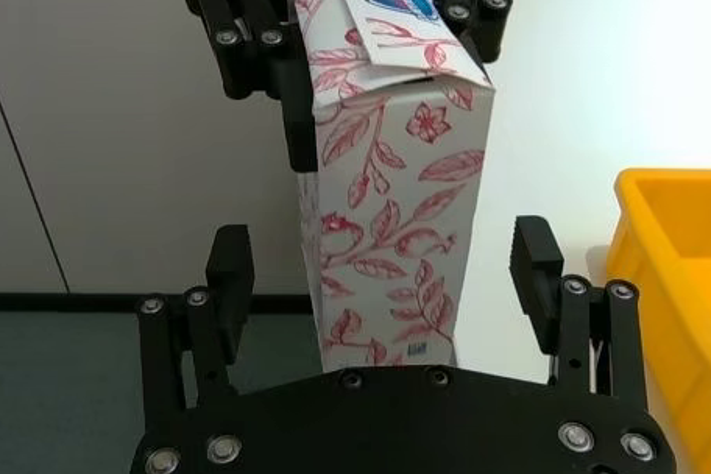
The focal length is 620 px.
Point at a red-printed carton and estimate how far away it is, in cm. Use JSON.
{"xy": [404, 97], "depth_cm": 11.1}
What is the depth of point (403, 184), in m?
0.123
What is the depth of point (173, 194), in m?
0.975
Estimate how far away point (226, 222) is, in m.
1.012
